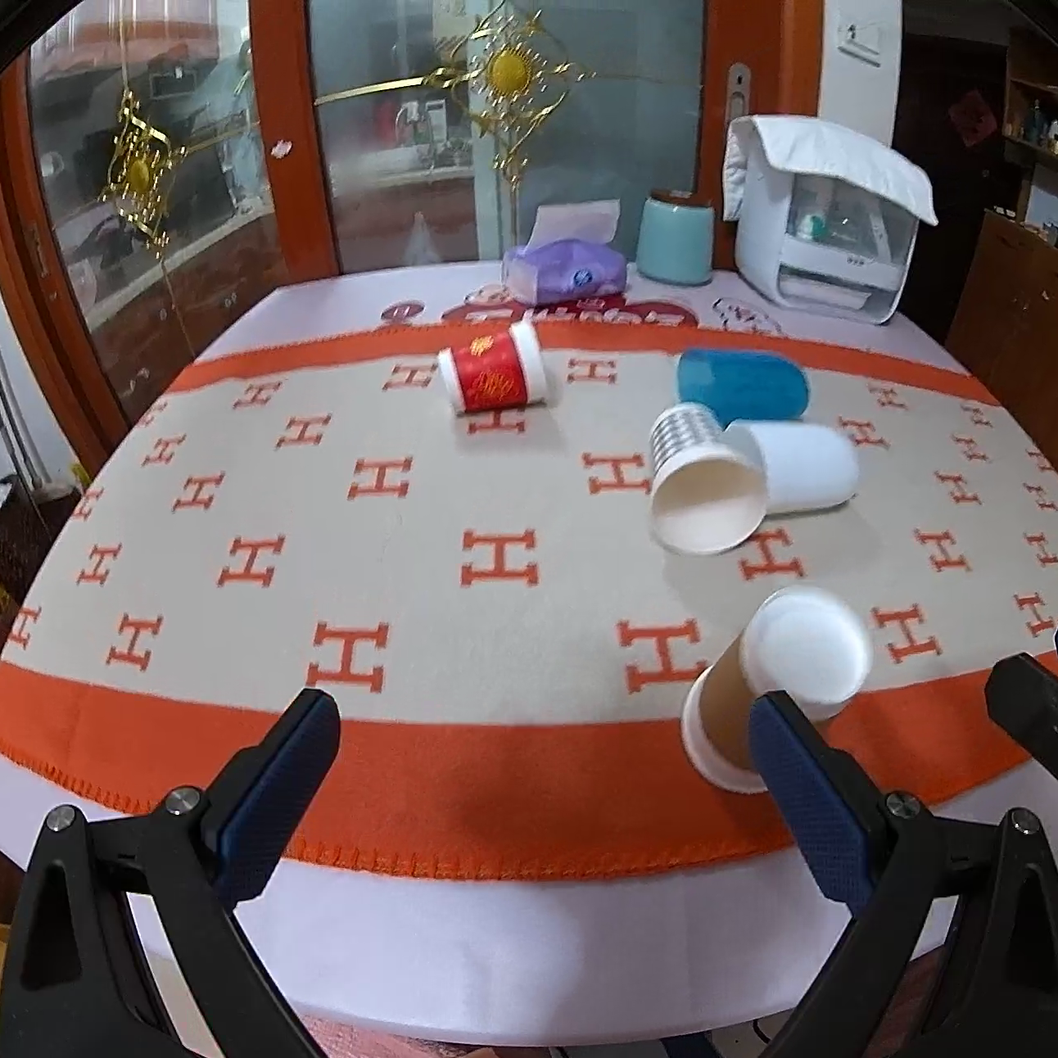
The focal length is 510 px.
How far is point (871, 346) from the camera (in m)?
0.544
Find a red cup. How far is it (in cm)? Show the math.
Position in the image: (497, 371)
Endpoints: (444, 382), (541, 359)
Span in pixels = sqrt((541 - 444)^2 + (382 - 359)^2) = 100 px
True span: about 7.7 cm
Depth = focal length * true span / span in pixels = 510 * 7.7 / 100 = 39.3 cm
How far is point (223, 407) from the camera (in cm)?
44.3
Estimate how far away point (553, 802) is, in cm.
21.3
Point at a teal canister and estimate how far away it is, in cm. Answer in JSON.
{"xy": [674, 249], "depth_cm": 59.0}
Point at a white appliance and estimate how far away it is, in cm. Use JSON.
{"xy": [829, 209], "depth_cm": 48.7}
